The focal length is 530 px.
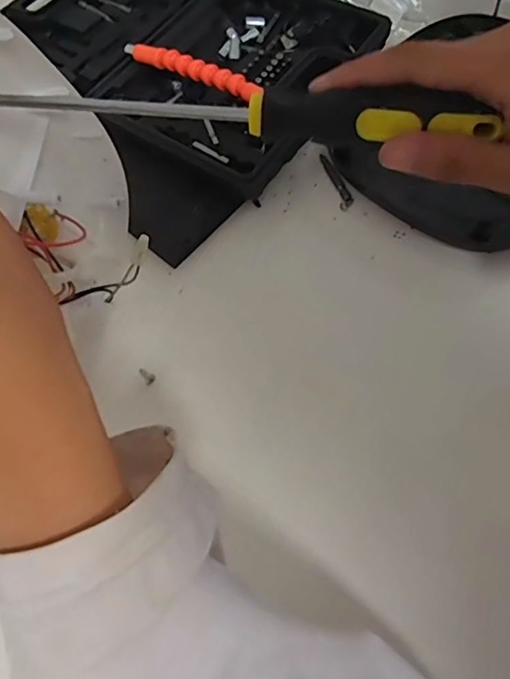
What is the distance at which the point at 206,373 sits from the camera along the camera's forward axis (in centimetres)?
34.8

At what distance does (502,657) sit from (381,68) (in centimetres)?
27.9

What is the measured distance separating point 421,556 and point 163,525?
17.1 centimetres

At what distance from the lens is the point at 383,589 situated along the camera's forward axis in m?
0.298

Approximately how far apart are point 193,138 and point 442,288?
8.28 inches

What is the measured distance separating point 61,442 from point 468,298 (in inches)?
10.39

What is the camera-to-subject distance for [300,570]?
0.301 meters

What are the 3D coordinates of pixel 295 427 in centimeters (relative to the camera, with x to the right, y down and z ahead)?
(2.5, 4.9, 33.1)

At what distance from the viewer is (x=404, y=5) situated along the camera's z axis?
1.375ft

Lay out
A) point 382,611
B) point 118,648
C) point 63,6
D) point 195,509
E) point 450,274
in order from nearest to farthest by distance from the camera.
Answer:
point 118,648, point 195,509, point 382,611, point 450,274, point 63,6

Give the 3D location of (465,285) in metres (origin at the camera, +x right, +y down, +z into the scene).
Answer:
(0.139, -0.037, 0.343)

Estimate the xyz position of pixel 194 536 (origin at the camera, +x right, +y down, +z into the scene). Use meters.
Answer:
(-0.020, 0.066, 0.204)

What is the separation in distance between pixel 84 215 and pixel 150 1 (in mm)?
272

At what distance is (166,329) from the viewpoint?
0.361 metres

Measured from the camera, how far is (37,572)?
0.577 feet

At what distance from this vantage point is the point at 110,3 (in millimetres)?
471

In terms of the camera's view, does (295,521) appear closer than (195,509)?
No

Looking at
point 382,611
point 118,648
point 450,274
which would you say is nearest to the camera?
point 118,648

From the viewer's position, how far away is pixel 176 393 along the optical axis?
1.134 ft

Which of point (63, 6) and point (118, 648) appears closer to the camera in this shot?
point (118, 648)

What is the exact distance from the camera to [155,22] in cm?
45.3

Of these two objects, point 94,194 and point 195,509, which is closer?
point 195,509

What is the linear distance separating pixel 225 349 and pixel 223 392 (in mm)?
27
